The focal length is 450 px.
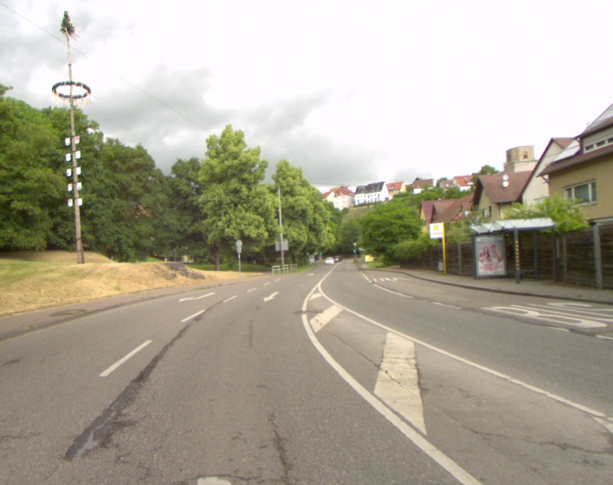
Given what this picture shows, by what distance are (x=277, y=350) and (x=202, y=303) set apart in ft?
32.0

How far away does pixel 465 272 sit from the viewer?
2903cm

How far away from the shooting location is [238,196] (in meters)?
44.7

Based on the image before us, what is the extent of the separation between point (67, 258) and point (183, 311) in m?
29.5

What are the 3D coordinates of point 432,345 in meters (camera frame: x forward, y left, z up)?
(9.02, -2.21, -1.95)

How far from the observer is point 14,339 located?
28.3 feet

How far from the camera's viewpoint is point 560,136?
4598 cm

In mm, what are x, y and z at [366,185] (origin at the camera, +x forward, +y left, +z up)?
(39527, -4369, 4620)

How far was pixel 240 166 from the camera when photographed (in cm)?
4399

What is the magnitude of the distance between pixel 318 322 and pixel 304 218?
50.9 metres

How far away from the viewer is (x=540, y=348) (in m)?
9.03

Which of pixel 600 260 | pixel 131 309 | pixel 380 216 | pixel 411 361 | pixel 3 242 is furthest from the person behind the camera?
pixel 380 216

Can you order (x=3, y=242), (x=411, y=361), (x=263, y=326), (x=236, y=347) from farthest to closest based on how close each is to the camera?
(x=3, y=242)
(x=263, y=326)
(x=236, y=347)
(x=411, y=361)

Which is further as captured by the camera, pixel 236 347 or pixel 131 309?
pixel 131 309

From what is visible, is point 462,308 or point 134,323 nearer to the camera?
point 134,323

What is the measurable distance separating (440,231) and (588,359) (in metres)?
24.9

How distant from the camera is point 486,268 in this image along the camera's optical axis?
2522cm

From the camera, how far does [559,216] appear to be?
2183 cm

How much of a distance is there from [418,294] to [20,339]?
16.2 meters

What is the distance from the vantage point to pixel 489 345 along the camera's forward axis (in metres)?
9.26

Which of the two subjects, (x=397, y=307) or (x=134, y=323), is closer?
(x=134, y=323)

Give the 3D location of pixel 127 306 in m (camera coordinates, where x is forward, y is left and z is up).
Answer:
(15.56, 6.74, -2.38)

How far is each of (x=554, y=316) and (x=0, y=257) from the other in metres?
38.2
